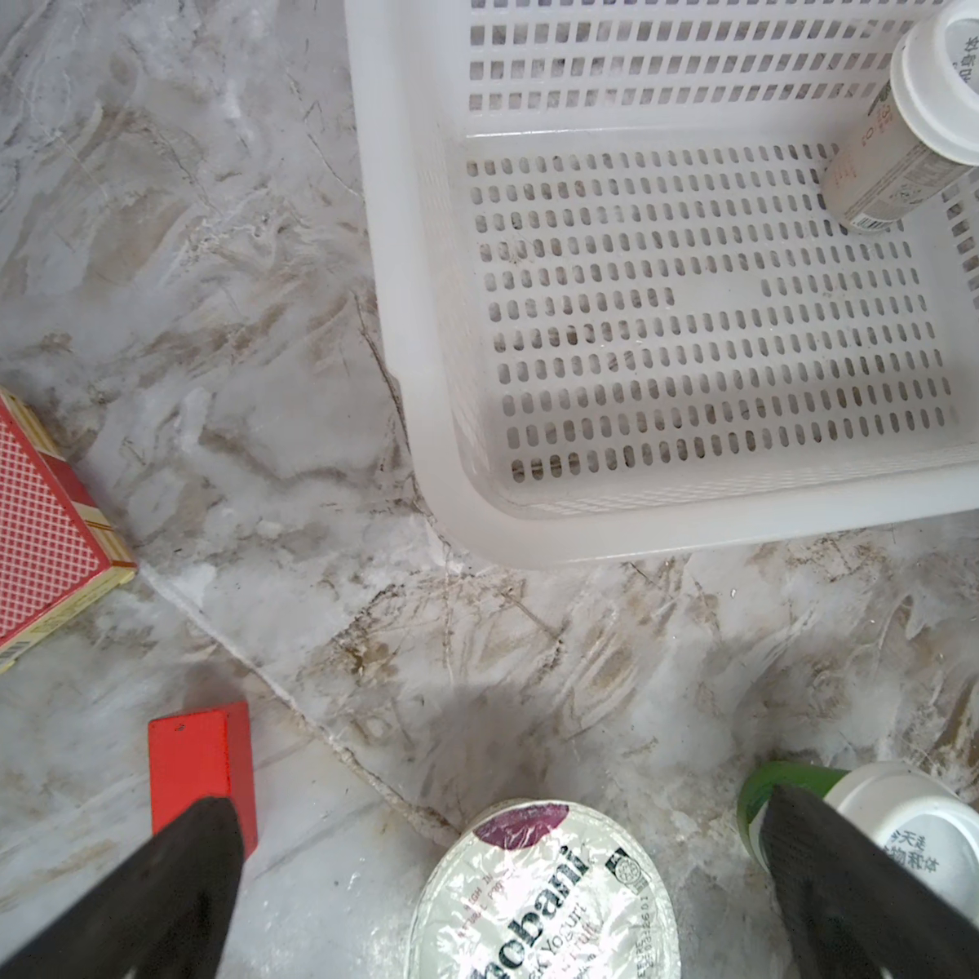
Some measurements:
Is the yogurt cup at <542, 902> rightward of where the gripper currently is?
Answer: Yep.
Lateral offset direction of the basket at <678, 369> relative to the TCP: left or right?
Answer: right
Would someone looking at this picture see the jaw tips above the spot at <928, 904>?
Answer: Yep.
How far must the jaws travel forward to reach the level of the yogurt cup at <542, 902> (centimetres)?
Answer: 4.7
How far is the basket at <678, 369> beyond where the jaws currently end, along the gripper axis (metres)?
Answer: 0.218
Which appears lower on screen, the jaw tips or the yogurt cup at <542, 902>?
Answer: The yogurt cup at <542, 902>.
